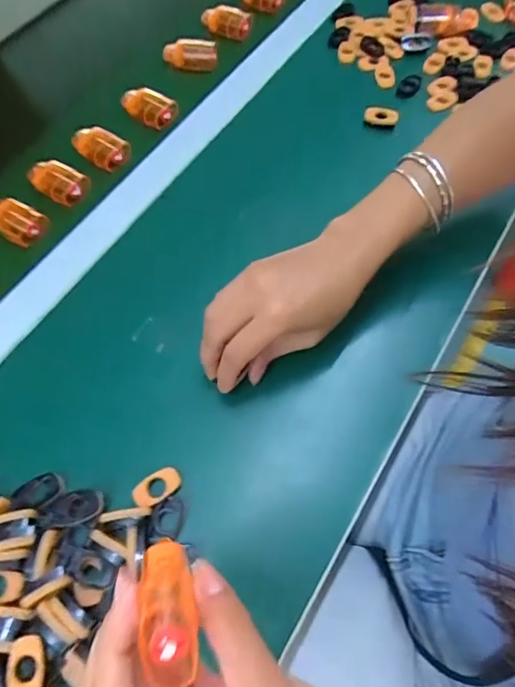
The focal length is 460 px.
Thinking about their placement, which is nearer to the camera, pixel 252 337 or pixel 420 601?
pixel 252 337

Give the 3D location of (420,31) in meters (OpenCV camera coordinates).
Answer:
(0.191, -0.367, 0.545)

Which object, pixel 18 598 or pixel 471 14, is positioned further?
pixel 471 14

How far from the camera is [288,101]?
0.508 meters

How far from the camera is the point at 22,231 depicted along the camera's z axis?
43.2 centimetres

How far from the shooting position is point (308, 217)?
0.642 metres

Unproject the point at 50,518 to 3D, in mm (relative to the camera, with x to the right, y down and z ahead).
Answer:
(-140, 118, 313)

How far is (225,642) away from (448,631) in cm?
25.1

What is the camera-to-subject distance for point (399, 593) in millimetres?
389

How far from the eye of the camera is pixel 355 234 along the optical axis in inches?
12.81

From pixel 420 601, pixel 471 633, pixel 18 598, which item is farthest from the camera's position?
pixel 420 601

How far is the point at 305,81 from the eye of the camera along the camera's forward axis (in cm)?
49.7

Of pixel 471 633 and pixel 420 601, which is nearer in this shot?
pixel 471 633

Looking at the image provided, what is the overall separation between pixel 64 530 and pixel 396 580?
10.70 inches

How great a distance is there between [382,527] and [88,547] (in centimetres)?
25.9

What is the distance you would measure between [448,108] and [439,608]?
476 mm

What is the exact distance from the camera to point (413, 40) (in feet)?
1.752

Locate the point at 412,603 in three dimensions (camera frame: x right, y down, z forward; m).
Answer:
(0.127, 0.212, 0.378)

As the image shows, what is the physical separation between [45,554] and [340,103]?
19.30 inches

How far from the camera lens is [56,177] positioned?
0.450m

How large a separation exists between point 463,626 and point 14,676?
0.974 ft

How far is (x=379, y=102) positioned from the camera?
49.2cm

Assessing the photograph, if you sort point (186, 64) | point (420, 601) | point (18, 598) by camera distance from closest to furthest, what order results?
point (18, 598) → point (420, 601) → point (186, 64)
